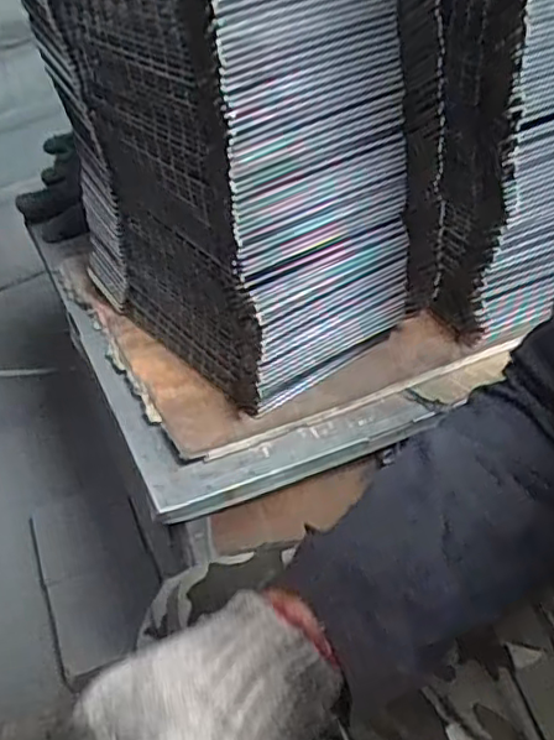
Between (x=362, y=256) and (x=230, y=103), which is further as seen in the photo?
(x=362, y=256)

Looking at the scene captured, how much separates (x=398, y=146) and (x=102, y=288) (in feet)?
1.139

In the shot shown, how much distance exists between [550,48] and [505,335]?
0.895 ft

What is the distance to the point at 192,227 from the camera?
24.59 inches

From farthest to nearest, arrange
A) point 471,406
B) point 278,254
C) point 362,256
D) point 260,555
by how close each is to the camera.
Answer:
point 362,256 → point 278,254 → point 260,555 → point 471,406

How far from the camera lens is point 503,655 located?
1.596 feet

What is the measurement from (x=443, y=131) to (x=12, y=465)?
910 mm

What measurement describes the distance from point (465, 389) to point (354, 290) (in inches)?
5.94

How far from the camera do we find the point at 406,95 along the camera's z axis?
64.0 cm

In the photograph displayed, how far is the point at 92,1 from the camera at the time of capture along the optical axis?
0.574m

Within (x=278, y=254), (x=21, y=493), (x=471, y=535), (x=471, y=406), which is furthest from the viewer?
(x=21, y=493)

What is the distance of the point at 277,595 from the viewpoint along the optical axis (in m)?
0.356

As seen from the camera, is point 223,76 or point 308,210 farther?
point 308,210

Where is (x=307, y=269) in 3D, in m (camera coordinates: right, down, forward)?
(0.026, -0.087, 0.645)

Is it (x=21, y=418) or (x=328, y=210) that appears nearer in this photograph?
(x=328, y=210)

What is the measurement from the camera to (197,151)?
57.3 cm

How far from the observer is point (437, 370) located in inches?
29.33

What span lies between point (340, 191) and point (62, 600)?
2.396ft

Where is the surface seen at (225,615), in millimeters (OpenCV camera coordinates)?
(-24, 116, 354)

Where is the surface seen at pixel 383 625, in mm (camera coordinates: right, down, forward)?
(53, 126, 370)

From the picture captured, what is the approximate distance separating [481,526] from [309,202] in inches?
12.75

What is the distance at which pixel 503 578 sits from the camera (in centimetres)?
40.1

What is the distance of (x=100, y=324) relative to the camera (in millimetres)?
805
